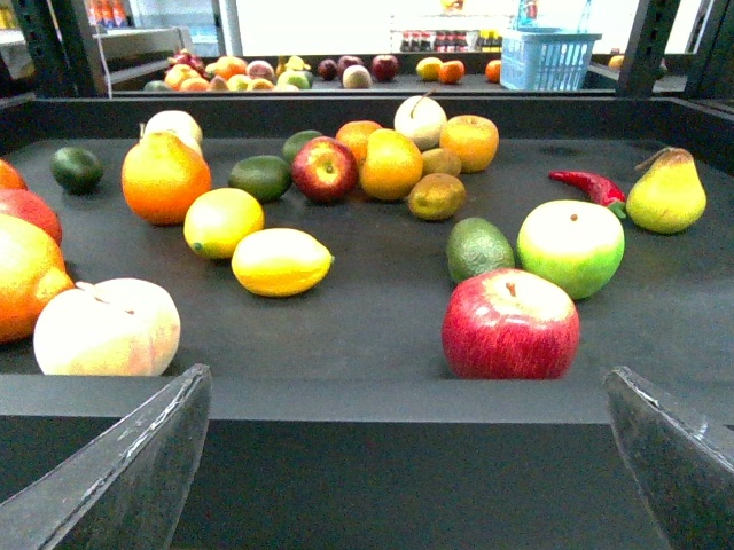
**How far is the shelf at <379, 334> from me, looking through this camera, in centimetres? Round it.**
35 centimetres

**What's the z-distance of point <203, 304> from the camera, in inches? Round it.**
15 inches

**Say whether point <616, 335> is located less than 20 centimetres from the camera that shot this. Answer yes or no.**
no

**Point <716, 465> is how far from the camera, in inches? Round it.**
3 inches

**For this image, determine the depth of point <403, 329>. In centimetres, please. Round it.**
36 centimetres

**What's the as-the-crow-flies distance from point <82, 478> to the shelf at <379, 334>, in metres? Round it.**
0.29 metres

